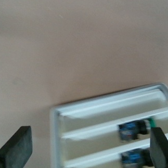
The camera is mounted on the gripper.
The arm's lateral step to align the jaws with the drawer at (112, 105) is 0.031 metres to the right.
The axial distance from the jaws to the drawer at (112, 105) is 0.317 metres.
